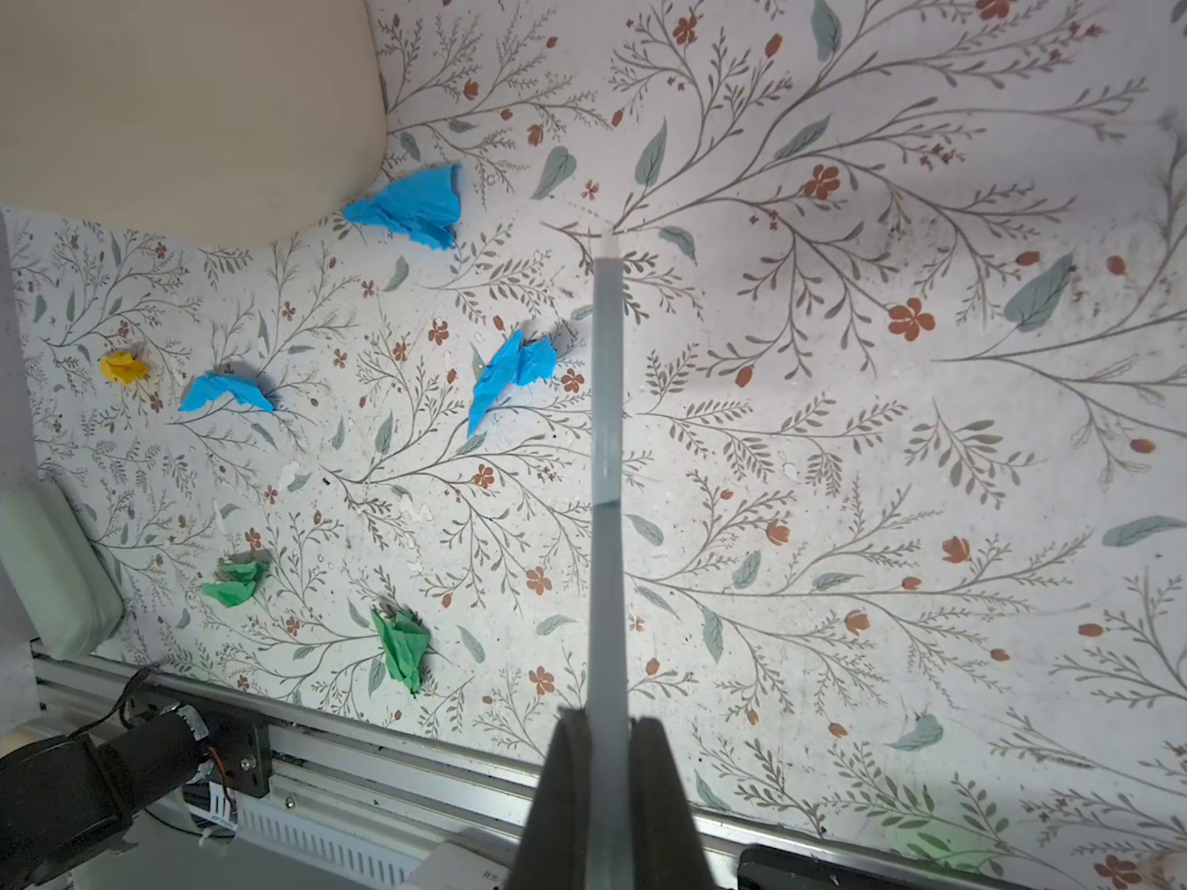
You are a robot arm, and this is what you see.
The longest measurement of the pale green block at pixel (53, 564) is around 177 millimetres.
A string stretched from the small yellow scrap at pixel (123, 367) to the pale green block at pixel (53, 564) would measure 207 millimetres.
